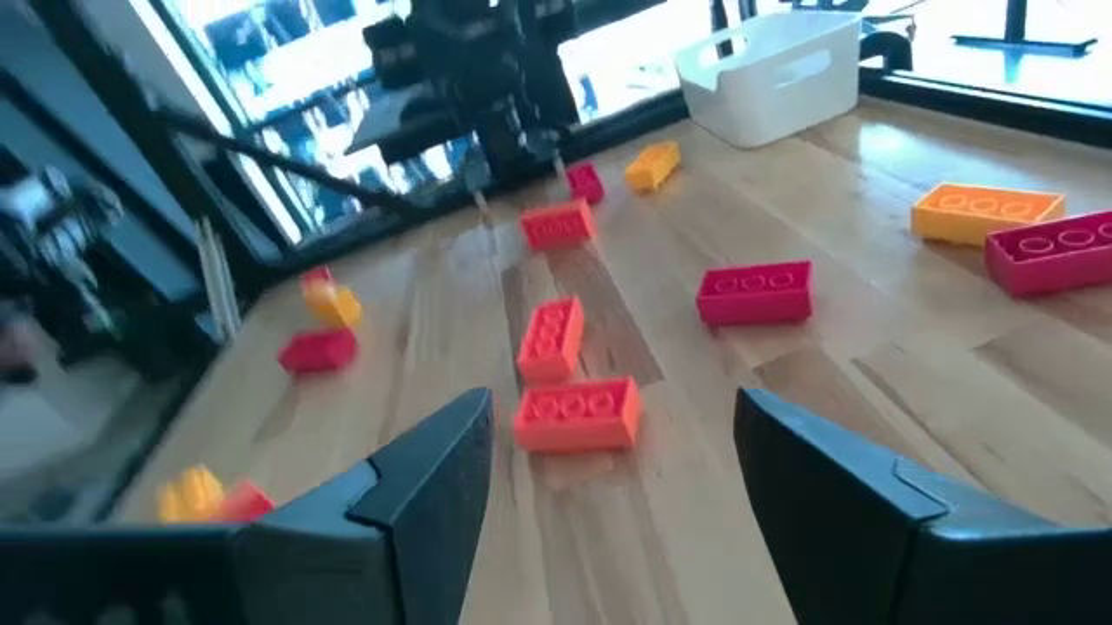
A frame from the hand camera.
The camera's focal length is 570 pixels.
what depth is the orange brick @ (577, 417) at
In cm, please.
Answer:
29.9
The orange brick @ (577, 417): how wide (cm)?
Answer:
3.7
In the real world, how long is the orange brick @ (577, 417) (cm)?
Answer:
6.9
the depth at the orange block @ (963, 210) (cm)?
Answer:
32.8
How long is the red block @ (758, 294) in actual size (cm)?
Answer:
6.4
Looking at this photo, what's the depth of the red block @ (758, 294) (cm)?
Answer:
32.6
